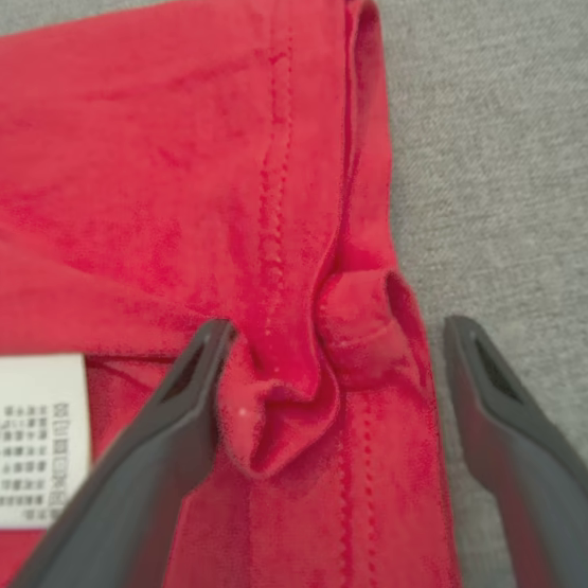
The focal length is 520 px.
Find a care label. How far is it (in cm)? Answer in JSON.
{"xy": [23, 429], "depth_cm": 10.9}
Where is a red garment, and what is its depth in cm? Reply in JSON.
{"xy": [89, 183], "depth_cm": 13.1}
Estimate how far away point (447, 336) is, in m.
0.10
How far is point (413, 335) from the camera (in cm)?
10.2
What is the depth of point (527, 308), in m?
0.10
